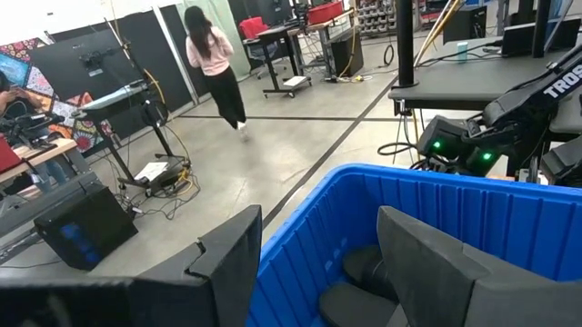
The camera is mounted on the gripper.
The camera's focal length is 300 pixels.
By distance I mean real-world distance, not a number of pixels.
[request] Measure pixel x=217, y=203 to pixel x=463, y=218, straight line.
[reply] Around 226 cm.
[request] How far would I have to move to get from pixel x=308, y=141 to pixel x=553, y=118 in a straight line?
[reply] roughly 234 cm
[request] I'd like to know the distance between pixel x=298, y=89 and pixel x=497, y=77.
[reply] That's roughly 389 cm.
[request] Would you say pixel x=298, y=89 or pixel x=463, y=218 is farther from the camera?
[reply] Pixel x=298, y=89, by depth.
